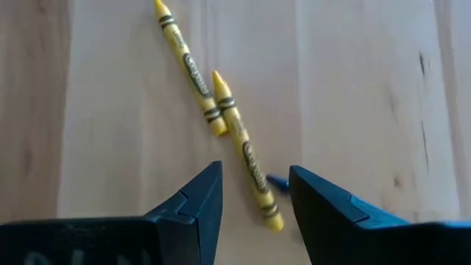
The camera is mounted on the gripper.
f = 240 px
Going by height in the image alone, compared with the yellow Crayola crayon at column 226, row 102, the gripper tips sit lower.
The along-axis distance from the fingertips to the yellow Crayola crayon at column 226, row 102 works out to 3.4 cm.
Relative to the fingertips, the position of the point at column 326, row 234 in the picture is lower.
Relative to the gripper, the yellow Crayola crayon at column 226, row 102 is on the left.
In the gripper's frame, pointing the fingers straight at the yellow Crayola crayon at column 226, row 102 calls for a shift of 1.8 cm left and 2.5 cm up.
